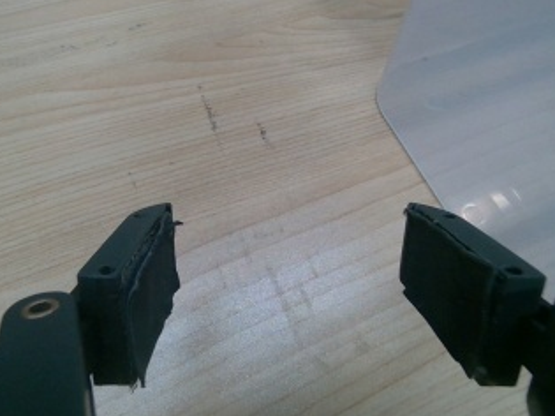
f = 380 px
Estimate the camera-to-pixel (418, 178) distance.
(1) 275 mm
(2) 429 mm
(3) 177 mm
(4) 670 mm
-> (3)
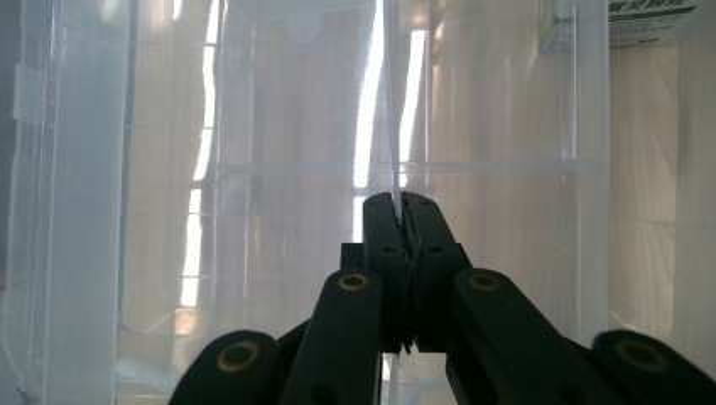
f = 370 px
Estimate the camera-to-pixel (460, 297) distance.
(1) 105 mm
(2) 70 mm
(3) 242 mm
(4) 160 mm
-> (2)
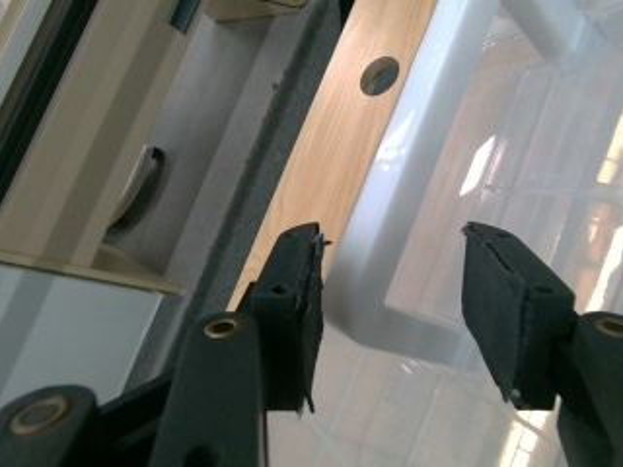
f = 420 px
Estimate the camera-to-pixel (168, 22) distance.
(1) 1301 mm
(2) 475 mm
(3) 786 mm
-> (1)
